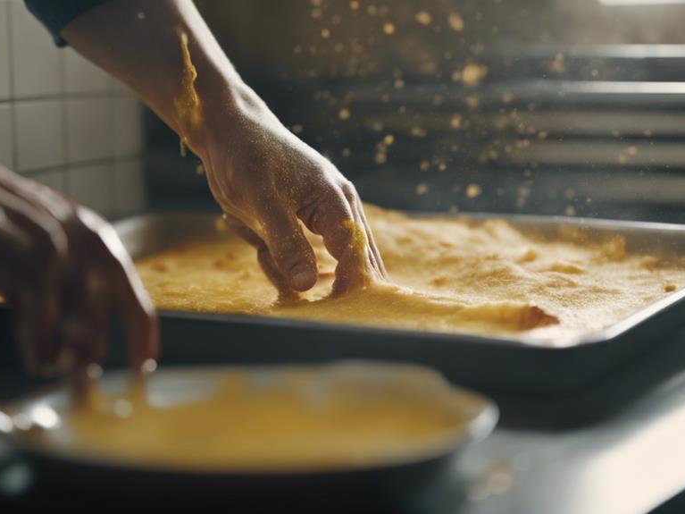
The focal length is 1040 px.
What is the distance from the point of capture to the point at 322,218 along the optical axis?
1.06 m

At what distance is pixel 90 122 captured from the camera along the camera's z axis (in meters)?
1.79

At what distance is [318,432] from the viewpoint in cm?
59

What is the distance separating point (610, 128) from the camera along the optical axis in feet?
5.59

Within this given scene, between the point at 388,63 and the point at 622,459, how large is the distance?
1347 mm

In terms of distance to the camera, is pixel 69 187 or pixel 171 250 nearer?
pixel 171 250

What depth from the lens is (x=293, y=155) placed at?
1.07 meters

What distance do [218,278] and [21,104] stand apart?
578mm

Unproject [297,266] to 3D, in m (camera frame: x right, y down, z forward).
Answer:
(-0.04, 0.01, 1.02)

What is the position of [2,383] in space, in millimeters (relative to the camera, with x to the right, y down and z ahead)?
(-269, 100, 823)

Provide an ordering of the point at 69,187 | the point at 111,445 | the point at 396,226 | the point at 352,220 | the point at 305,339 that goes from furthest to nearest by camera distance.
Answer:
the point at 69,187, the point at 396,226, the point at 352,220, the point at 305,339, the point at 111,445

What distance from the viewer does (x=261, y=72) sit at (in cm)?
195

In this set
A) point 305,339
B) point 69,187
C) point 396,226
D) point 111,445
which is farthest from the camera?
point 69,187

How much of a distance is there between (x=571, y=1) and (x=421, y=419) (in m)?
1.54

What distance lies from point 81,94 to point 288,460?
4.41ft

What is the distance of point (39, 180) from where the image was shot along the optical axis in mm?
1647

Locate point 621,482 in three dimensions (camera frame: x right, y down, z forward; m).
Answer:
(0.17, 0.14, 0.62)

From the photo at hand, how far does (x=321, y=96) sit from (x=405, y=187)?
9.4 inches

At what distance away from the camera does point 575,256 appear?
4.20ft

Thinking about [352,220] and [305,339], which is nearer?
[305,339]

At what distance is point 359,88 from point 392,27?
0.13 metres

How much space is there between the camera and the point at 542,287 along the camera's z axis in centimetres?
106

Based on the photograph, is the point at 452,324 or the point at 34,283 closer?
the point at 34,283
